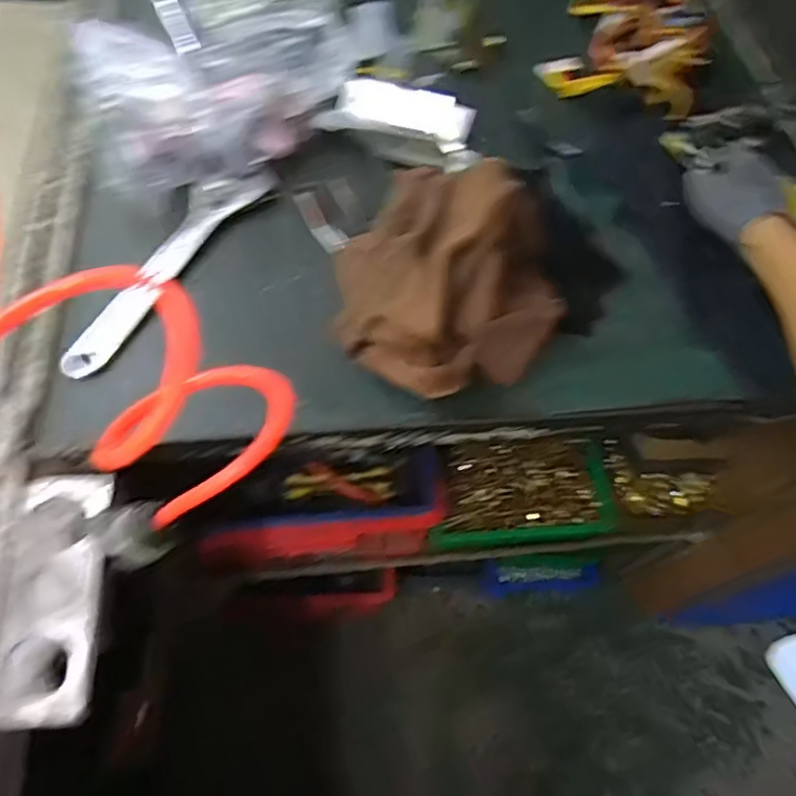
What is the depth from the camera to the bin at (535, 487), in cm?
84.2
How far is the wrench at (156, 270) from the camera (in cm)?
51.3
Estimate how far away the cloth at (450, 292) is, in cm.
49.6
